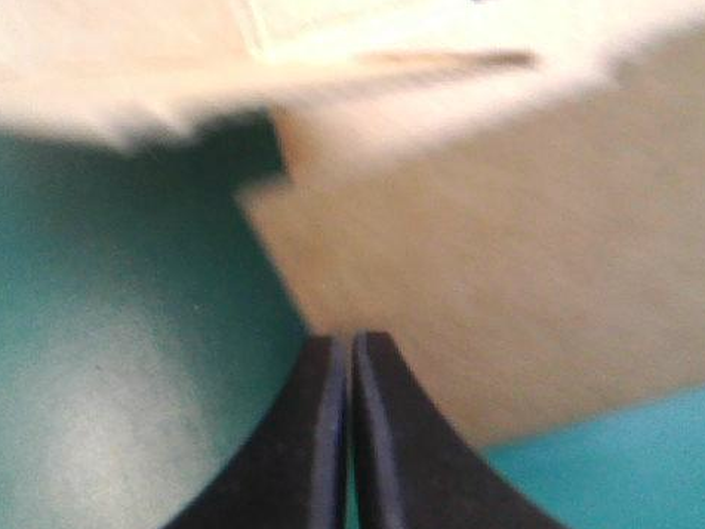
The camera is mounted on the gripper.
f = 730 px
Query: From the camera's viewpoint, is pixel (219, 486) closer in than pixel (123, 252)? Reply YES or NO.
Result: YES
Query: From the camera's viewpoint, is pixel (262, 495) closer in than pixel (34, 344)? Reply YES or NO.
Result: YES
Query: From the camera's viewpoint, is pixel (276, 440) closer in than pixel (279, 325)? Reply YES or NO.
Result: YES
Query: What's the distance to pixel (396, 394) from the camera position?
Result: 3.8 inches
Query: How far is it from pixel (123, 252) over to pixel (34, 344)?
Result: 1.3 inches
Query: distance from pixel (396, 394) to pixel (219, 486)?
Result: 1.1 inches
